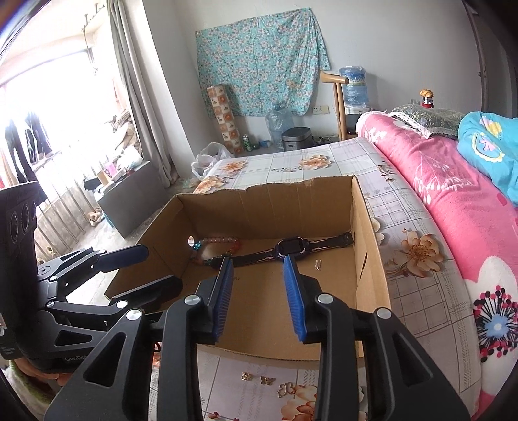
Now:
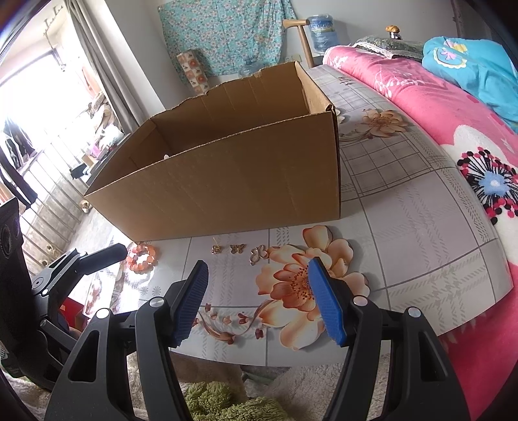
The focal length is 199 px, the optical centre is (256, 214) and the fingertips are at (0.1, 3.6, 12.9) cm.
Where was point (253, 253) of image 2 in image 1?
[281, 388]
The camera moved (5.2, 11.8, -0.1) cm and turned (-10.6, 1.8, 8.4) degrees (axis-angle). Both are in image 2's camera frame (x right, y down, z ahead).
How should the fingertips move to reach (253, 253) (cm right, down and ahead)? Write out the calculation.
Same point in image 1: (281, 388)
Lens distortion: too large to triangulate
Estimated depth ≈ 19.3 cm
Right of the camera = (x - centre x) × depth / focal length = (253 - 256) × 19.3 / 199 = -0.3 cm
Down from the camera = (y - centre y) × depth / focal length = (253 - 214) × 19.3 / 199 = 3.8 cm
Offset = (right, down, depth) - fingertips = (-0.3, 3.8, 19.3) - (0.1, 3.6, 12.9) = (-0.4, 0.2, 6.4) cm
Would the fingertips close on that exact spot? no
